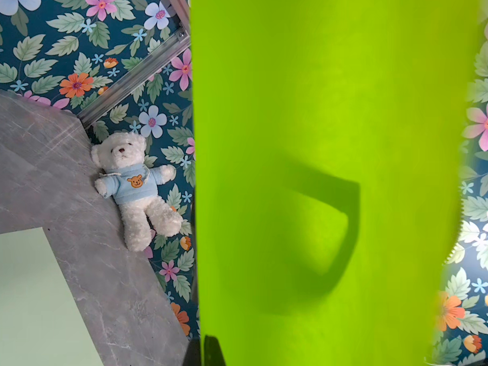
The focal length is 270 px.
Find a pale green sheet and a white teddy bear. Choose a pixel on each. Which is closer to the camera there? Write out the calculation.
Pale green sheet: at (5, 357), depth ≈ 35.1 cm
White teddy bear: at (128, 182), depth ≈ 71.4 cm
Depths: 35.1 < 71.4
Closer: pale green sheet
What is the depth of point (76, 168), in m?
0.663
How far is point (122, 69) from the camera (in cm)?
74.9
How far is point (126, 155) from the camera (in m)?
0.714
